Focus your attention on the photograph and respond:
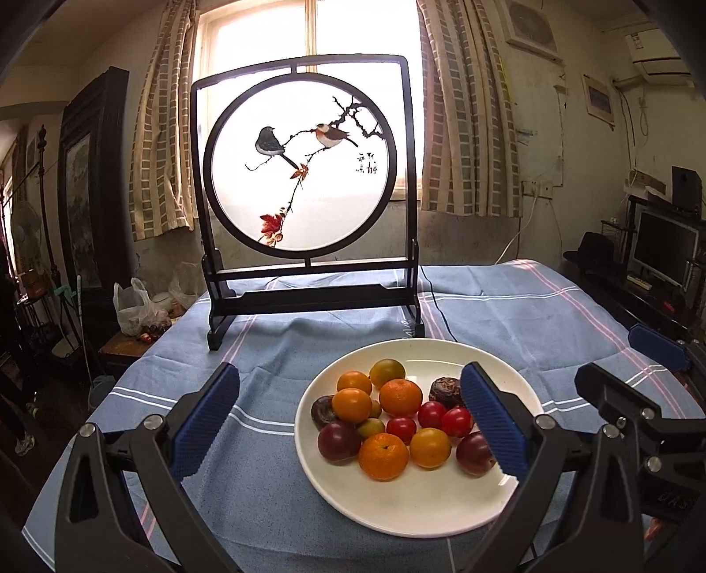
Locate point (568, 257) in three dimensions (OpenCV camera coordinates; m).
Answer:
(1.050, -0.154, 0.975)

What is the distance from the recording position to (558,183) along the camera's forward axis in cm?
94.6

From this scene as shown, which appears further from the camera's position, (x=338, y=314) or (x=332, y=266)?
(x=338, y=314)

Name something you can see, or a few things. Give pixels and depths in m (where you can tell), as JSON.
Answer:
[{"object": "black stand", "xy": [305, 176], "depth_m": 0.379}, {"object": "white plate", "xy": [419, 507], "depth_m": 0.166}, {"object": "black cable", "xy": [445, 323]}, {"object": "monitor", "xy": [662, 251]}, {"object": "plastic bag", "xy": [133, 309], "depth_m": 0.875}, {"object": "blue striped tablecloth", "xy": [508, 318], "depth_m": 0.438}]

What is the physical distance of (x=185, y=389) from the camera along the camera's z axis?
30.3 cm

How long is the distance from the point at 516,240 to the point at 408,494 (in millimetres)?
1183

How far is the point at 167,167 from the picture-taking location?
2.820 feet

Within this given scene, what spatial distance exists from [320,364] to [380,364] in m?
0.103

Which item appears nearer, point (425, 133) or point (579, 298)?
point (579, 298)

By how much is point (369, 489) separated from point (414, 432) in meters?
0.071

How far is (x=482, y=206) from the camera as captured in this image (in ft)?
2.916

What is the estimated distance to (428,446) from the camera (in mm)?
198

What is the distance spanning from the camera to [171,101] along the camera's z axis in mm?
755

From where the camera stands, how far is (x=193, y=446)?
0.217 feet

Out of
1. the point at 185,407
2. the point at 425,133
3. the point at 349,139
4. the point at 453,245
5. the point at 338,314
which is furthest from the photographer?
the point at 453,245

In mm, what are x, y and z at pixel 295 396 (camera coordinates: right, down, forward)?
(-66, 132, 312)

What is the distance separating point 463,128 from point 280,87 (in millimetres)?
730

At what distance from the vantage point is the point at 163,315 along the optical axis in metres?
0.972
